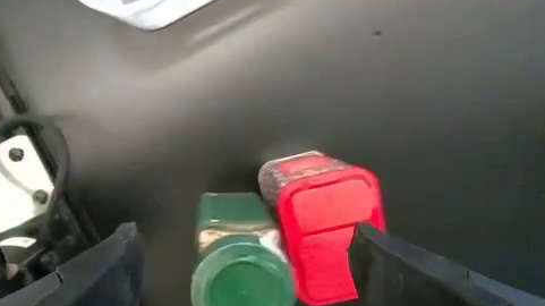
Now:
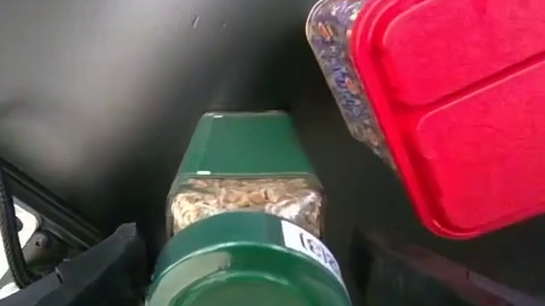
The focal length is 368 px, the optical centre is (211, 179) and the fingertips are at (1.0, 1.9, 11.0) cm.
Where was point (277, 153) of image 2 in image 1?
[252, 212]
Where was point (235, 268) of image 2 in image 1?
[242, 255]
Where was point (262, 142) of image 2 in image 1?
[243, 206]
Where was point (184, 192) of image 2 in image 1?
[207, 229]
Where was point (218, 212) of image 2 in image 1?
[227, 234]
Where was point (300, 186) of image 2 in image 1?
[266, 227]
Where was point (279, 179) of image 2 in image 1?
[255, 223]
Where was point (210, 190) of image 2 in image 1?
[220, 228]
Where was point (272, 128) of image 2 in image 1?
[248, 200]
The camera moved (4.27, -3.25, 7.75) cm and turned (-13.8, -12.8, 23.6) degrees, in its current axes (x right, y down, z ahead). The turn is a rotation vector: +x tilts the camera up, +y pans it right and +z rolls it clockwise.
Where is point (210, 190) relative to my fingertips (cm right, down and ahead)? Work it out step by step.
In image 1: (220, 228)
Lens distortion: small
Without the rotation = (220, 228) rotated by (13.8, 12.8, -23.6) degrees = (303, 116)
Disparity in x = 303 - 210 = 93 px
Pixels from centre = 303 - 211 = 92 px
Depth = (focal length · move right - pixels from centre · move ahead) / disparity = (368 · 4.27 - 92 · 7.75) / 93 = (1571.36 - 713) / 93 = 858.36 / 93 = 9.2 cm
Right of the camera = (x - centre x) · depth / focal length = (210 - 211) · 9.2 / 368 = 0.0 cm
Down from the camera = (y - centre y) · depth / focal length = (190 - 179) · 9.2 / 368 = 0.3 cm
Offset = (right, down, depth) - fingertips = (0.0, 0.3, 9.2) - (1.0, 1.9, 11.0) = (-1.0, -1.6, -1.8) cm
Would closing now pinch that exact spot? no
